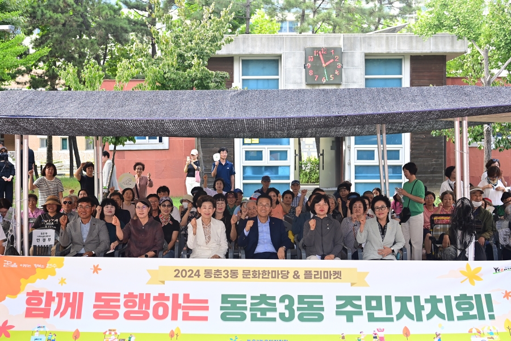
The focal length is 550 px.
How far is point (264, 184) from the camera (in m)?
9.46
